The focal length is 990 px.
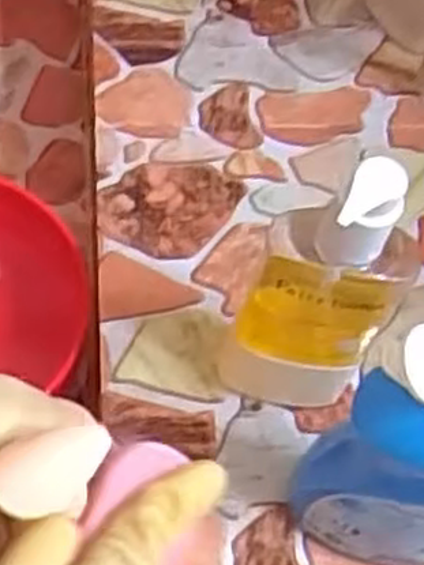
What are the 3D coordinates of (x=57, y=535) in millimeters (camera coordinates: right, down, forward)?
(-58, 95, 367)

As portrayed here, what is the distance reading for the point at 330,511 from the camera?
1.672 ft

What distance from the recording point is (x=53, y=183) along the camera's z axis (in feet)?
2.64

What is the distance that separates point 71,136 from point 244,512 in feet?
1.26

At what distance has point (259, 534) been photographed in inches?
21.74

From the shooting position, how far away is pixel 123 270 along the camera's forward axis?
621 millimetres

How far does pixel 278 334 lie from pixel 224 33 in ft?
0.95

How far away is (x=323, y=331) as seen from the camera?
0.51m

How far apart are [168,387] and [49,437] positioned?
0.743 feet

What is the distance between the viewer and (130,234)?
0.63m

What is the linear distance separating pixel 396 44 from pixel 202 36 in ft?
0.46

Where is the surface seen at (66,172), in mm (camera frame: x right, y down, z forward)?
(-120, -91, 808)

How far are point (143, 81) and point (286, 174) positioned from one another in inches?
4.76

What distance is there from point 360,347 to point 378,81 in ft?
0.92

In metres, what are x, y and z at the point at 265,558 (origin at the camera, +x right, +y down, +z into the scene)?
(0.029, 0.152, 0.546)

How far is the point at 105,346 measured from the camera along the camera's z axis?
1.960ft

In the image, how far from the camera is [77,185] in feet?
2.64

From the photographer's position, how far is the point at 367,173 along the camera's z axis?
41.7 cm
